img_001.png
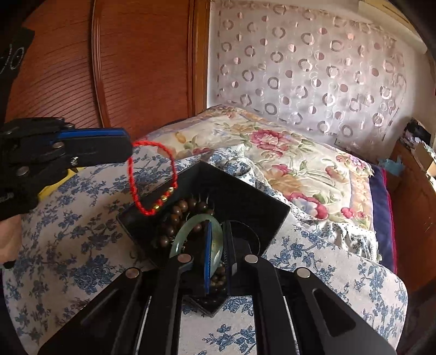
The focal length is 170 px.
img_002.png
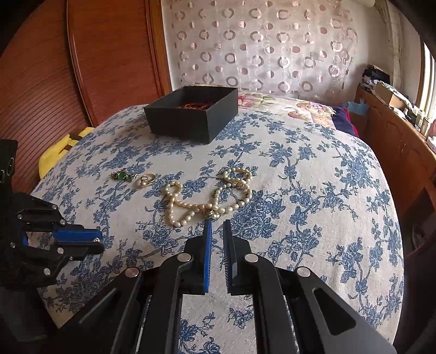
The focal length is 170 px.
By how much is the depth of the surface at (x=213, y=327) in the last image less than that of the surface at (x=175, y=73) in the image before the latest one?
34.2 in.

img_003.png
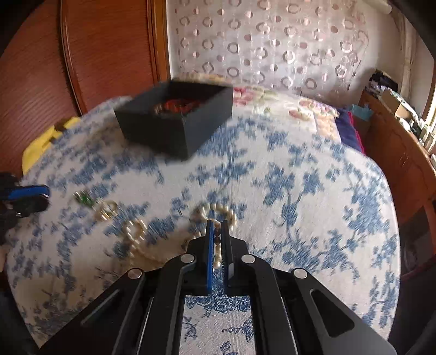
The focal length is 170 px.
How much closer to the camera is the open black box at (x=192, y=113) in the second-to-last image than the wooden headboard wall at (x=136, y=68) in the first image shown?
19.0 in.

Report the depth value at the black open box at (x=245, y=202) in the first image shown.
Approximately 7.5 in.

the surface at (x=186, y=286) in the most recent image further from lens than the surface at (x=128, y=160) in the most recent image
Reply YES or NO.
NO.

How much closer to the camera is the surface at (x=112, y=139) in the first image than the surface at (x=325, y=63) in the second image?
45.2 in.

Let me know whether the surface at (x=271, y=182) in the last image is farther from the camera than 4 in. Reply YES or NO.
YES.

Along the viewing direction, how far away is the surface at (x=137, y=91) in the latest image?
Approximately 40.5 in.

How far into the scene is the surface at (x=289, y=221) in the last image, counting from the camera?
Approximately 5.8 in.

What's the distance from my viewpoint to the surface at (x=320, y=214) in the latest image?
Approximately 5.9 in.

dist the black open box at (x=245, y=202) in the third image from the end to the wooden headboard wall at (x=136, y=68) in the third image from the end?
Approximately 38.7 in.

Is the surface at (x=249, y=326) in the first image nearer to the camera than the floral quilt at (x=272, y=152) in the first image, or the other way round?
The surface at (x=249, y=326) in the first image.

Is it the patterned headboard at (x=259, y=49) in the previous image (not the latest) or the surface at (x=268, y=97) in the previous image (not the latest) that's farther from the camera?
The patterned headboard at (x=259, y=49) in the previous image (not the latest).

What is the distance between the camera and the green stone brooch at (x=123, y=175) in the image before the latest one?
Approximately 8.4 in.

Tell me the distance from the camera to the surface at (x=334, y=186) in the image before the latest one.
Approximately 7.1 in.

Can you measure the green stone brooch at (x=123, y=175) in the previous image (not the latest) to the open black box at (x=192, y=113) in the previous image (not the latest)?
Approximately 5.2 in.

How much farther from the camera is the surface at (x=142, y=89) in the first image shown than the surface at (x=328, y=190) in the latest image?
25.8 in.

